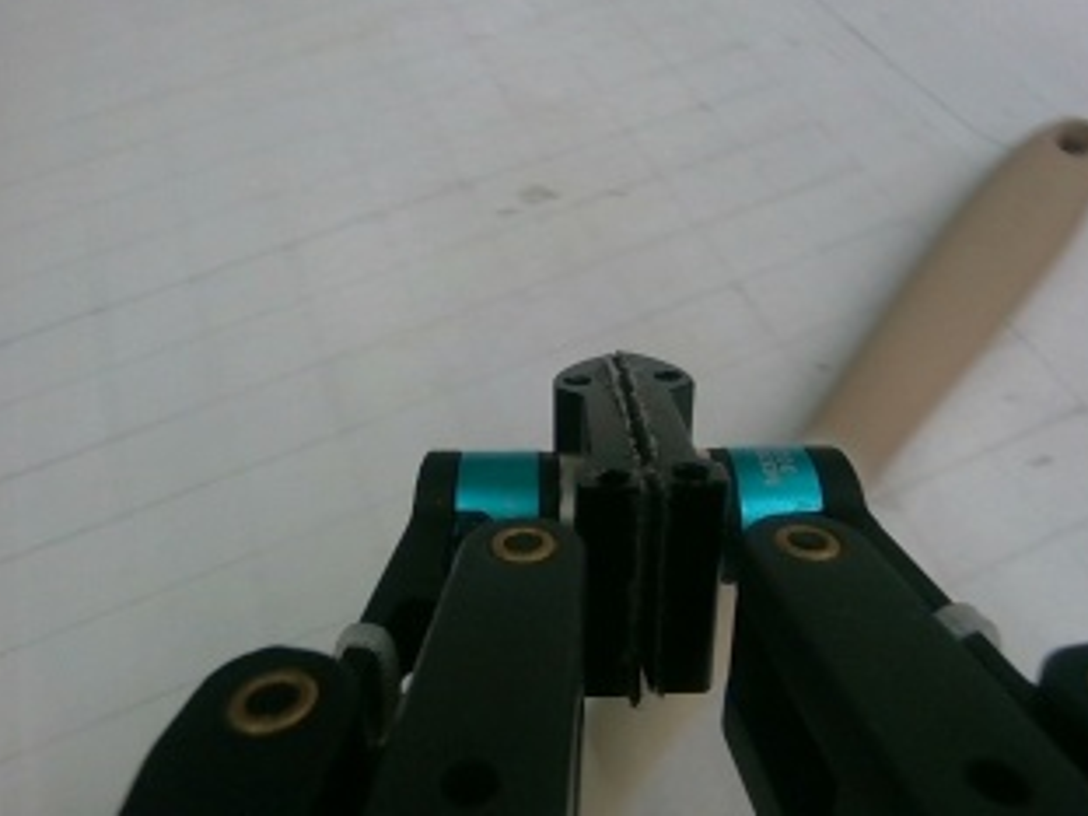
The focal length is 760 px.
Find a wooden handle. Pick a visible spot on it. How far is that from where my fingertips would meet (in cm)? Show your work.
Where the fingertips would meet: pixel (598, 438), depth ≈ 11.2 cm
Wooden handle: pixel (1009, 229), depth ≈ 17.6 cm
Forward = object depth - fingertip depth = 17.6 - 11.2 = 6.4 cm
Right of the fingertips ≈ 10.1 cm
Down from the fingertips ≈ -4.5 cm
Distance = √(forward² + right² + down²) = √(6.4² + 10.1² + (-4.5)²) = 12.8 cm
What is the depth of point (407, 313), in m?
0.179
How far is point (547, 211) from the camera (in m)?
0.193
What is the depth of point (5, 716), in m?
0.137
